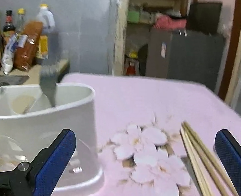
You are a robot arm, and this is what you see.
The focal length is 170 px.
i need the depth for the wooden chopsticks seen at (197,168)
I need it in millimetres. 225 mm
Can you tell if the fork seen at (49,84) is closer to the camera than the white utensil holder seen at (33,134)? no
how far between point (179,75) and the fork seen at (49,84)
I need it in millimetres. 1140 mm
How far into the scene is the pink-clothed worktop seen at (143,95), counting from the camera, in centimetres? 43.8 cm
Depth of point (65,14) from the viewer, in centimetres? 64.7 cm
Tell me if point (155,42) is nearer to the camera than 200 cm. yes
